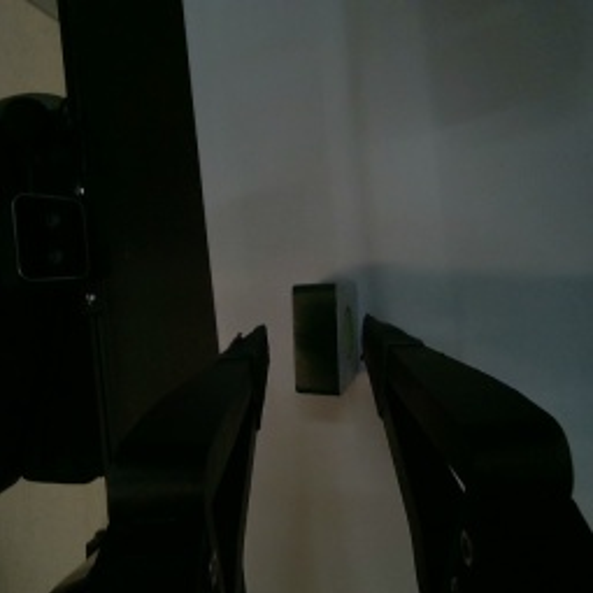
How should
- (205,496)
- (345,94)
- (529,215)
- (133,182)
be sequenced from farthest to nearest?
(133,182) > (345,94) > (529,215) > (205,496)

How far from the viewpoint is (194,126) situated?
0.218 m

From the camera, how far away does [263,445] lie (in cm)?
20.9

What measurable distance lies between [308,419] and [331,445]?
1.6 cm

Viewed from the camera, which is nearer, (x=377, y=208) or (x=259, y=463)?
(x=377, y=208)

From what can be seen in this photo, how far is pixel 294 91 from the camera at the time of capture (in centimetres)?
19.4

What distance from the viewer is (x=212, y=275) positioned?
0.710 feet

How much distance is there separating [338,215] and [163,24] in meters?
0.146

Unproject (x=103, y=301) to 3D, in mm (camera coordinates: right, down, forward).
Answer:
(-134, 2, 252)

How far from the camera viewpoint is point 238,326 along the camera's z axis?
0.212 meters

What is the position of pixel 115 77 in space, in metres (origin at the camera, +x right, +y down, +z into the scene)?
(-0.121, -0.109, 0.241)

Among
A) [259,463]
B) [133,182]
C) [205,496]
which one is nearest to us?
[205,496]

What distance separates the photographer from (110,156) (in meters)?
0.245

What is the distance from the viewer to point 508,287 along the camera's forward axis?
0.161 m

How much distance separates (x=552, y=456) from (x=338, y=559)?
15.2cm

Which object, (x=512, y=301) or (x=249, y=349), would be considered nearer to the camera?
(x=249, y=349)

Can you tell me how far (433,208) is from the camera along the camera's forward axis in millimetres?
171

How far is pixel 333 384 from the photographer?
15.2 centimetres

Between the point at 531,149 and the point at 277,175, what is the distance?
0.120m

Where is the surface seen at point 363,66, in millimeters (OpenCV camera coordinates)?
(34, -86, 180)

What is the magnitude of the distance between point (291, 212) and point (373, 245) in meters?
0.046

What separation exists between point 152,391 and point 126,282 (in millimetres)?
57

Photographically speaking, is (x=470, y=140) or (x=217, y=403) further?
(x=470, y=140)
